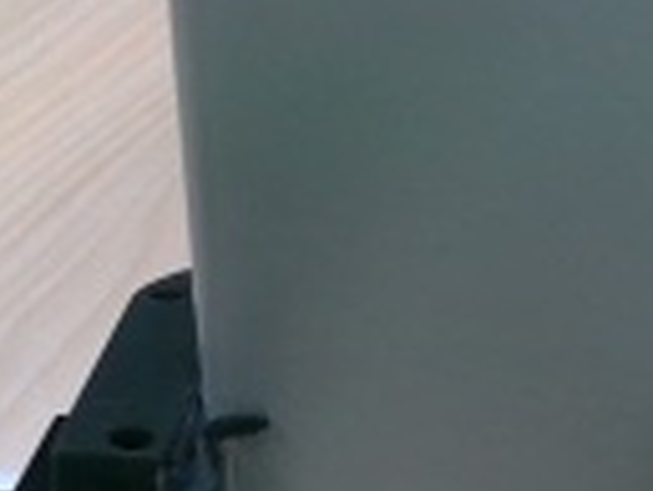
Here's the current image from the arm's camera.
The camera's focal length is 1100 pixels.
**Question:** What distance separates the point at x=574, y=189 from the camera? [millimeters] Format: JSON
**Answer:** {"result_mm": 69}

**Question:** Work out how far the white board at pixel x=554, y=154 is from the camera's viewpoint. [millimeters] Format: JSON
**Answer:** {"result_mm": 68}

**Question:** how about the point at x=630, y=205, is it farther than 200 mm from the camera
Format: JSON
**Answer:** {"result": false}

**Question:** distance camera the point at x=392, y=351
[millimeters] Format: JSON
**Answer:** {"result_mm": 78}

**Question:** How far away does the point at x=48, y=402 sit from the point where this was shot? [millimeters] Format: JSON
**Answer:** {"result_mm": 287}

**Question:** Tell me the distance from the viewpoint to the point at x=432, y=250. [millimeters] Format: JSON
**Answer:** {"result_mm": 73}

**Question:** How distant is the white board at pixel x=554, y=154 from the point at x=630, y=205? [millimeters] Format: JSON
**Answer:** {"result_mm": 6}

